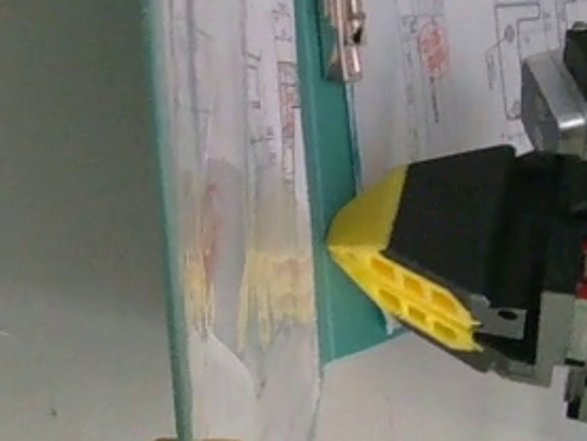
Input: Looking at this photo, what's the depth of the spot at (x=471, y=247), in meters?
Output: 0.275 m
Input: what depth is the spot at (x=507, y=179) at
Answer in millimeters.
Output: 286 mm
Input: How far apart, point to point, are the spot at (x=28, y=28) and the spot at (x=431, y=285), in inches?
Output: 5.8 in
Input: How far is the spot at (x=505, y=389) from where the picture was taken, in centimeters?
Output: 41.6 cm
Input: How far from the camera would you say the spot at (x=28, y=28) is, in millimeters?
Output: 228 mm
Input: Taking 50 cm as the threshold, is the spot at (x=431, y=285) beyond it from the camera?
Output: No
